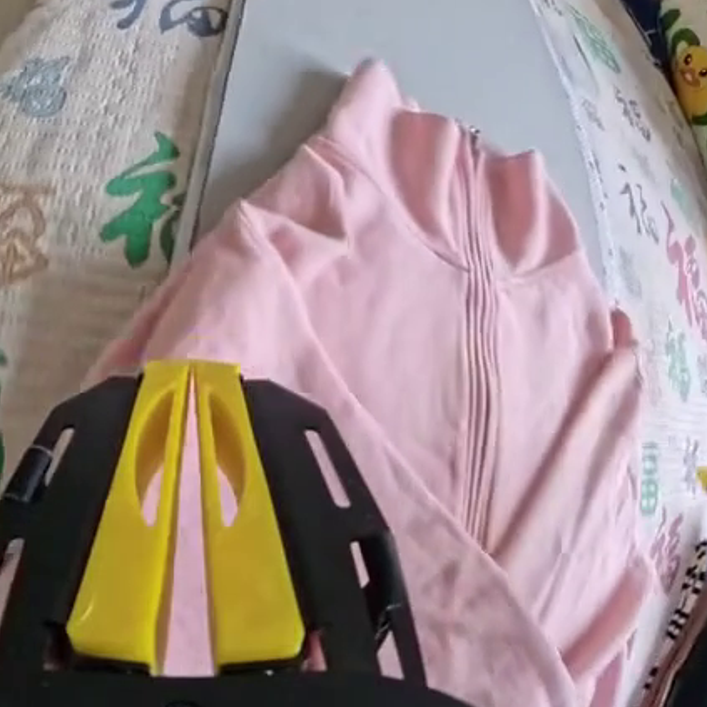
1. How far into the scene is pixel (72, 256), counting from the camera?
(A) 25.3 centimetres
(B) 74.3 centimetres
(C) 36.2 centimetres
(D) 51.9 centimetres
A
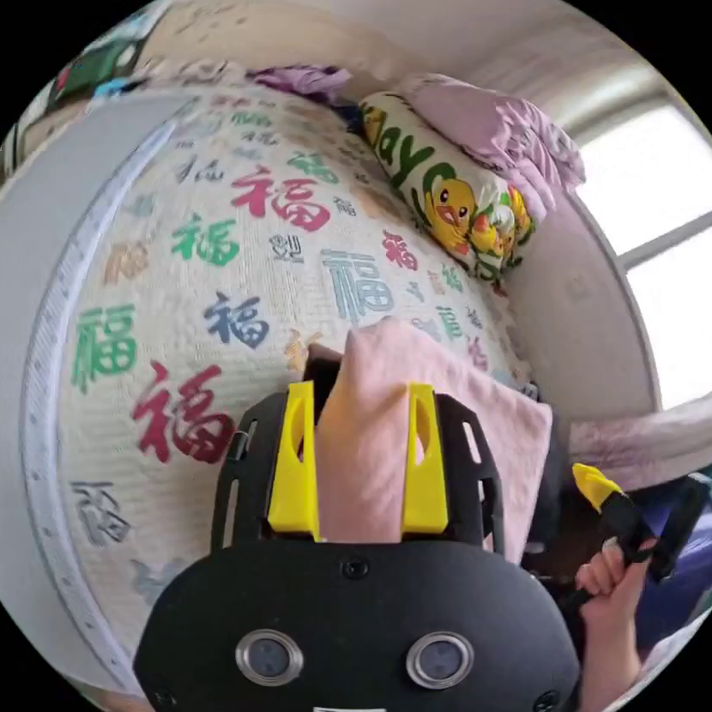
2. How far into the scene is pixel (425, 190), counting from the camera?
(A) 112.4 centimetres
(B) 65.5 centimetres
B
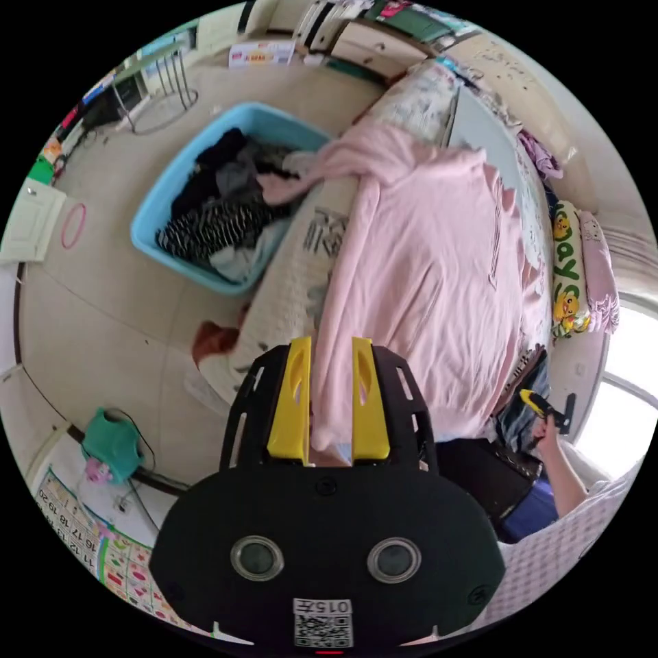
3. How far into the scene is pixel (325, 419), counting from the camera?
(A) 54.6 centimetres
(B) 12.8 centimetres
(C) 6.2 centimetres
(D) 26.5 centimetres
D
